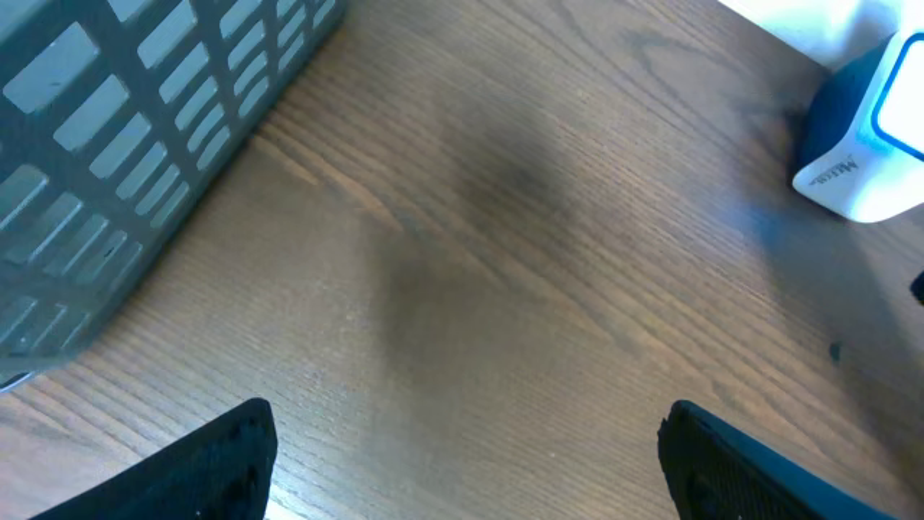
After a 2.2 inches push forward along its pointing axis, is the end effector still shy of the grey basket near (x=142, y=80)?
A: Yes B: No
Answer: A
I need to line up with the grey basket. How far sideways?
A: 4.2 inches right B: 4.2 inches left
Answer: B
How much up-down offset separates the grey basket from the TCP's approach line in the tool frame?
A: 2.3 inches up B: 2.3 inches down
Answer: A
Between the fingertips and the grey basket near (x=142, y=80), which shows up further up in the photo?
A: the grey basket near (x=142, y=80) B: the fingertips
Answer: A
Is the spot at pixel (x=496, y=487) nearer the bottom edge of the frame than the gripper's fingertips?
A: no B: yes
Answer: B
